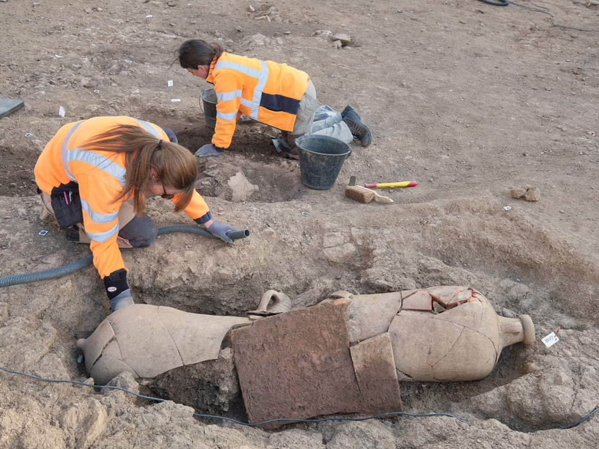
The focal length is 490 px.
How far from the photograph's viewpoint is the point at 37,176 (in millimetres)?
3166

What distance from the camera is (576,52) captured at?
8545mm

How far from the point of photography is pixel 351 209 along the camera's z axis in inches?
169

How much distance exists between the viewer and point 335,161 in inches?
178

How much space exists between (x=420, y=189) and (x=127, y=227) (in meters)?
2.81

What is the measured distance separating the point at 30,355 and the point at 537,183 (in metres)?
4.33

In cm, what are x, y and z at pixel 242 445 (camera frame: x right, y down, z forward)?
(-28, 109, 241)

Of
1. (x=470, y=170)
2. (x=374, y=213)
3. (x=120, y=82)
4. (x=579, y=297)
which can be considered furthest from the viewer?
(x=120, y=82)

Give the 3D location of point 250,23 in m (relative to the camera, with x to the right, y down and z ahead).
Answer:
(-0.87, -3.56, 8.65)

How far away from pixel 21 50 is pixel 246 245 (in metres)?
5.18

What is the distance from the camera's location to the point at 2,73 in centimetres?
613

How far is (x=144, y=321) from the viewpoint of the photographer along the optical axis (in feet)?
9.55

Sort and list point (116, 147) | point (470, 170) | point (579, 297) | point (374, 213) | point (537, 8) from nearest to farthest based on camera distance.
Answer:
point (116, 147) → point (579, 297) → point (374, 213) → point (470, 170) → point (537, 8)

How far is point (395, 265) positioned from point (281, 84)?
230 cm

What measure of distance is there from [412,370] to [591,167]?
11.3ft

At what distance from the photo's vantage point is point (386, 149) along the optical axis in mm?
5442

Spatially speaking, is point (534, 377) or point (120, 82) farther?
point (120, 82)

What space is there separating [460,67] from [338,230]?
504 centimetres

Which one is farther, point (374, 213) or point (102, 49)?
point (102, 49)

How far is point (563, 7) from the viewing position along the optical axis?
429 inches

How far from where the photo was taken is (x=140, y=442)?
2.29 meters

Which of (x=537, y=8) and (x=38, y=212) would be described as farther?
(x=537, y=8)

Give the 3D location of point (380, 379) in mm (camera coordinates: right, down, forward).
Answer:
(467, 890, 2789)
